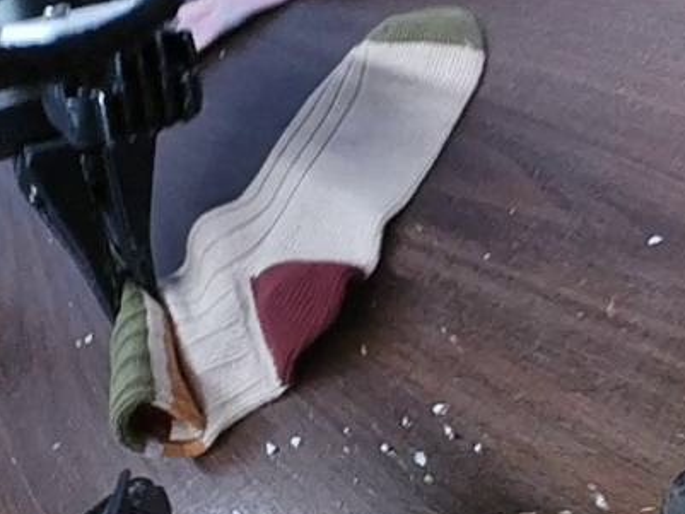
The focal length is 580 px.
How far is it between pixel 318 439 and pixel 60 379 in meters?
0.144

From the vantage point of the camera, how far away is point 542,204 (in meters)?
0.175

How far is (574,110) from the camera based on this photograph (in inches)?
7.47

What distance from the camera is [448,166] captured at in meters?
0.203

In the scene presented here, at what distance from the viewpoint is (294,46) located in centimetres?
30.6

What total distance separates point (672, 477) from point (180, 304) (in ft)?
0.577

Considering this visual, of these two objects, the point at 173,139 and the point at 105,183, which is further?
the point at 173,139

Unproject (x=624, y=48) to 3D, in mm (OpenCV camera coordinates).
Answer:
(108, -79, 194)

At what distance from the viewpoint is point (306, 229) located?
214 mm

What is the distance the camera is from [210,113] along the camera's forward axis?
0.307 m

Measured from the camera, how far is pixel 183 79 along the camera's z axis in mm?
131

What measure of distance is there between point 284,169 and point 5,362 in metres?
0.187

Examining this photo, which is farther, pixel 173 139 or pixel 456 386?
pixel 173 139

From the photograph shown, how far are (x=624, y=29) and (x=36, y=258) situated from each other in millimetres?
332

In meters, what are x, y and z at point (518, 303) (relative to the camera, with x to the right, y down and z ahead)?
(0.050, 0.014, 0.161)

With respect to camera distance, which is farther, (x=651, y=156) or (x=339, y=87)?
(x=339, y=87)

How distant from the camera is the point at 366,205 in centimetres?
20.8

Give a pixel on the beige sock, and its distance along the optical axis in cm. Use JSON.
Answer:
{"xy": [337, 168], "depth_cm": 22.5}
